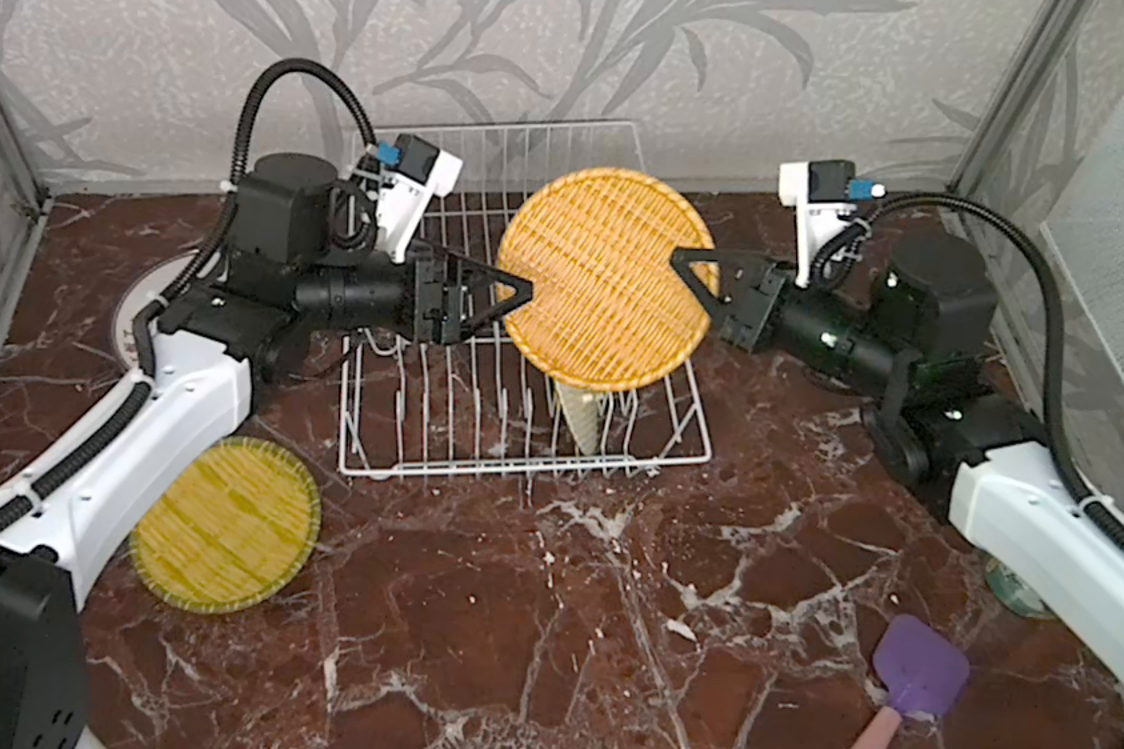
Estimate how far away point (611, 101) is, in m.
1.19
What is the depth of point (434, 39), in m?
1.12
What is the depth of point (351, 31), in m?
1.10
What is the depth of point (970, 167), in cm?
123.6
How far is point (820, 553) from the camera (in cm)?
93.1
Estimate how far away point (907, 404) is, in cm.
64.1
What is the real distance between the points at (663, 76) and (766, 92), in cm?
13.0
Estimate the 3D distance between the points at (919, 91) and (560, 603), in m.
0.75
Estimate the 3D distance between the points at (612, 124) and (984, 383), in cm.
64.8
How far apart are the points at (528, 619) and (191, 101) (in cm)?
70.5
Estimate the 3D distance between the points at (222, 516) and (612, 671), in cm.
39.1
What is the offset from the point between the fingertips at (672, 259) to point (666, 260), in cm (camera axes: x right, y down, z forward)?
-0.4, 0.1, 0.5
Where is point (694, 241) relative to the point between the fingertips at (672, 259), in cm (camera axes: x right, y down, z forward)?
1.5, -1.3, -0.7
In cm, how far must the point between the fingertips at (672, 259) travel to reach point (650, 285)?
2.8
